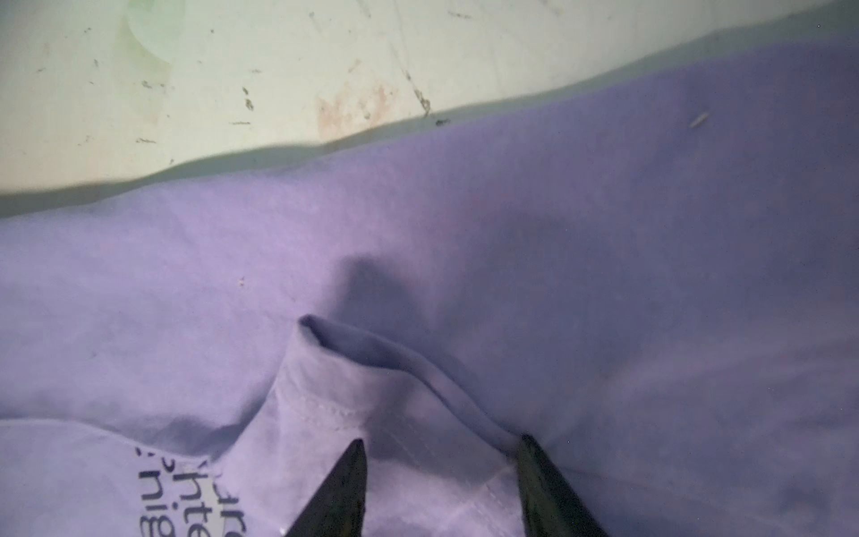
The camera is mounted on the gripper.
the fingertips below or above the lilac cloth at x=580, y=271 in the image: below
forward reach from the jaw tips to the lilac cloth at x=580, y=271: 1.8cm
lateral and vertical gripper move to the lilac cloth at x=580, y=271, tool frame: 4.3cm right, then 5.0cm up
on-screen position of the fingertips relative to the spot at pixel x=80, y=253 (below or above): below
